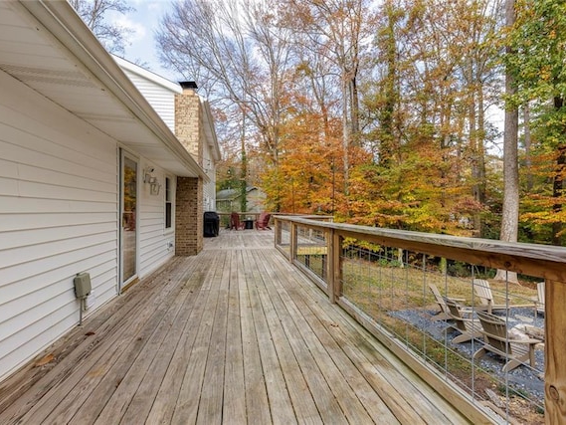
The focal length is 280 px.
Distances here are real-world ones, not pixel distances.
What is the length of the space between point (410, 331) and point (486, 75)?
12672 mm

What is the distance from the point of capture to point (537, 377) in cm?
375

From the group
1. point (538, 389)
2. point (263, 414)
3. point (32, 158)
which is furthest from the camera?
point (538, 389)

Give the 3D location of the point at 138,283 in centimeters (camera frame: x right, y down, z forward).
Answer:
(-228, 111, 435)

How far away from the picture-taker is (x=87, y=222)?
2.95 metres

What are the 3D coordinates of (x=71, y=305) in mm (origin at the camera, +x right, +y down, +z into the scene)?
(-2047, 893, 2644)

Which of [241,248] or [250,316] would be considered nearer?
[250,316]

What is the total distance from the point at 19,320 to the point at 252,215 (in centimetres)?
1460

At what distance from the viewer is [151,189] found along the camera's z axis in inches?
201

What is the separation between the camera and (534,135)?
448 inches

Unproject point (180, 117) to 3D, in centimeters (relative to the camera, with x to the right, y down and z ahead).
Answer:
(-279, -256, 753)

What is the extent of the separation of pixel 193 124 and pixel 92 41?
20.8 feet

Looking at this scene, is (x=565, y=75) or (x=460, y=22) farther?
(x=460, y=22)

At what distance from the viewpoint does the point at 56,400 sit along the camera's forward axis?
1646mm

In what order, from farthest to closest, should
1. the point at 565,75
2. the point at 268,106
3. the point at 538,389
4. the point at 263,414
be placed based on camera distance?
the point at 268,106 > the point at 565,75 > the point at 538,389 > the point at 263,414

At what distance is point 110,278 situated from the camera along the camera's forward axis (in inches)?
138

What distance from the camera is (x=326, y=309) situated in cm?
325

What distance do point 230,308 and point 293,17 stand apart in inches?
476

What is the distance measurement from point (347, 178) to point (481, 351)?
6868mm

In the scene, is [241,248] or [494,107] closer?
[241,248]

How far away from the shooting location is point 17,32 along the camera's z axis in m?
1.35

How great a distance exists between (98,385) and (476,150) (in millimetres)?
12451

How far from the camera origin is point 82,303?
9.15 ft
